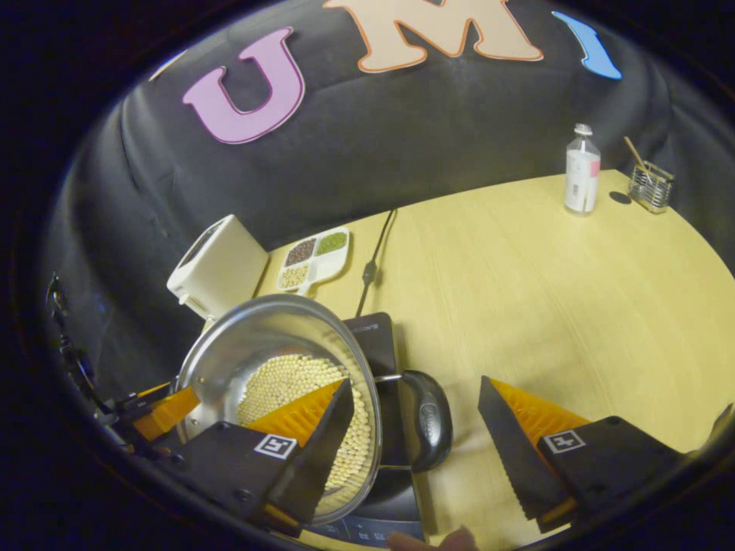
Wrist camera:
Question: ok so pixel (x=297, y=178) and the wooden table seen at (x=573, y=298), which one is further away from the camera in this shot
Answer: pixel (x=297, y=178)

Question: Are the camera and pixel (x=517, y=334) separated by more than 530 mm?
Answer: no

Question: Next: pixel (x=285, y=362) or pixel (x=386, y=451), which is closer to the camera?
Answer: pixel (x=386, y=451)

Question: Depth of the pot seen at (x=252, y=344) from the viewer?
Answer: 269 mm

